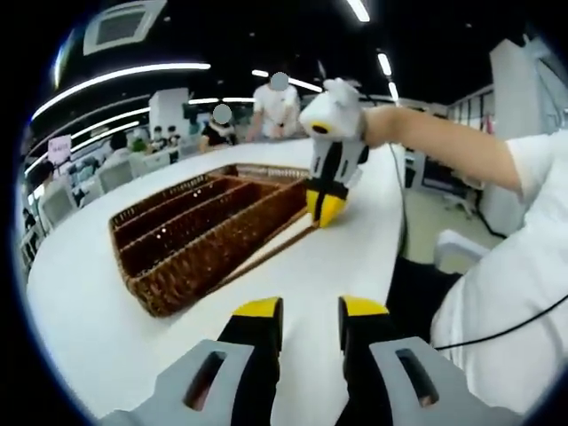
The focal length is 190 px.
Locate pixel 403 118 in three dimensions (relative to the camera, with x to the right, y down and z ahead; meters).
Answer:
(0.158, -0.159, 0.236)

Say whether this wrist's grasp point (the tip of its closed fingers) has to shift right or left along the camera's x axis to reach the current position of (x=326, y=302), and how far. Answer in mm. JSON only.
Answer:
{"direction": "right", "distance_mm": 24}

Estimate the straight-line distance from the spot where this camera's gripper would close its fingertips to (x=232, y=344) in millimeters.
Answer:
71

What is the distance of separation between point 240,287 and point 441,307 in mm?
288

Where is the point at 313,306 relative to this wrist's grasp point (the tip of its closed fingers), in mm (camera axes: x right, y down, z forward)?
(12, 28, 32)

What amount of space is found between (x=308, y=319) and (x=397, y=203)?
11.70 inches

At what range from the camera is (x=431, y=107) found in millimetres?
3228

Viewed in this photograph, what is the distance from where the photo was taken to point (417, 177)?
8.063ft

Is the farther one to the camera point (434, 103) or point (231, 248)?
point (434, 103)

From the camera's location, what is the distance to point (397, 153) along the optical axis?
3.072 feet

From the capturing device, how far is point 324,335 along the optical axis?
0.130m

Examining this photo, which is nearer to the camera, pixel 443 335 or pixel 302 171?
pixel 443 335

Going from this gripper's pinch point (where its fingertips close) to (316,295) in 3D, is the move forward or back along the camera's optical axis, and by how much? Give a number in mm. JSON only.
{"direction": "forward", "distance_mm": 44}

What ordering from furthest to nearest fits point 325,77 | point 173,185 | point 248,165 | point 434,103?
point 434,103 > point 325,77 > point 248,165 > point 173,185

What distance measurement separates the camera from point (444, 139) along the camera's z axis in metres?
0.222

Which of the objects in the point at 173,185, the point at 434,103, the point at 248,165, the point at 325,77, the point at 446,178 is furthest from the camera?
the point at 434,103

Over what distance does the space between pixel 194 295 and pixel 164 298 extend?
36 millimetres

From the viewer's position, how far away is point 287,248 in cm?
23.1

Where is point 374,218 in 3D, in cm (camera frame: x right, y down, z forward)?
(11.8, 0.0, 29.5)

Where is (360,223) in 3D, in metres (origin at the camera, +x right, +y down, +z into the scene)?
(0.089, 0.007, 0.283)

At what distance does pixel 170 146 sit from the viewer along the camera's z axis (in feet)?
6.529

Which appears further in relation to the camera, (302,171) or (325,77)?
(325,77)

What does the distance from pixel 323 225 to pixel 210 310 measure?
0.186 m

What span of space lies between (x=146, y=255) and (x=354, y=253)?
0.260 meters

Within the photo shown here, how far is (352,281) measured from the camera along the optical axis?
181 mm

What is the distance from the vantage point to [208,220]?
0.825 ft

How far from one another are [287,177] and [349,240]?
212 millimetres
